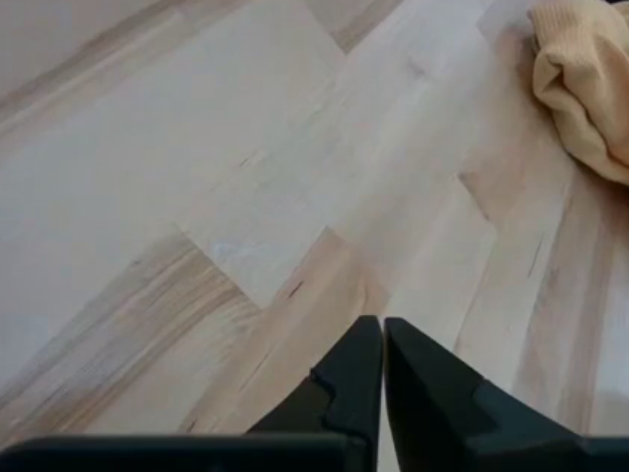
the spot at pixel 571,35 or the spot at pixel 44,286 nearer camera: The spot at pixel 44,286
the crumpled yellow-orange cloth at 611,100 z-depth: 33.5 centimeters
Euclidean the spot at pixel 571,35–the crumpled yellow-orange cloth at 611,100: 5.5 centimeters
lens-to-spot at pixel 487,61 distance: 30.8 centimeters
the spot at pixel 572,329 observed depth: 29.0 centimeters
the spot at pixel 623,424 distance to camera: 29.9 centimeters
camera range to the spot at pixel 442,199: 24.3 centimeters
